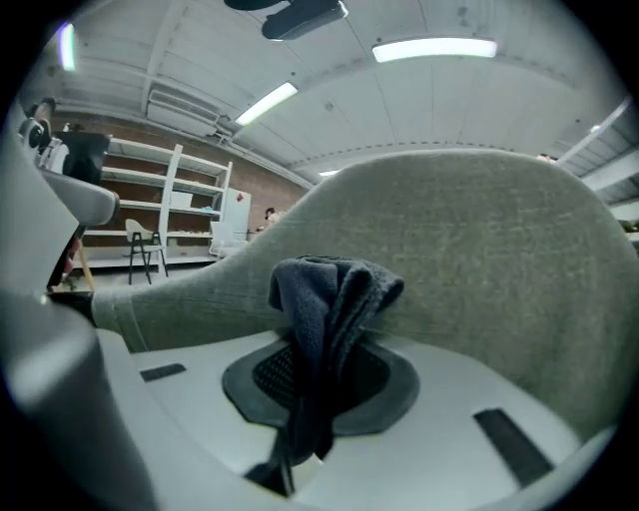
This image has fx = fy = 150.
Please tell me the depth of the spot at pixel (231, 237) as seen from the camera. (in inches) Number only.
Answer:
99.2
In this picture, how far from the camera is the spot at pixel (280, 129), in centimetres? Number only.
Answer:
257.3
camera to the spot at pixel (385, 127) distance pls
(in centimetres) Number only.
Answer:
219.5
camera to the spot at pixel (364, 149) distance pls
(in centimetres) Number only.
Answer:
301.3
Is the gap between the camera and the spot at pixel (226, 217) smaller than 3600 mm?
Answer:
yes
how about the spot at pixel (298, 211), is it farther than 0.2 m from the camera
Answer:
no
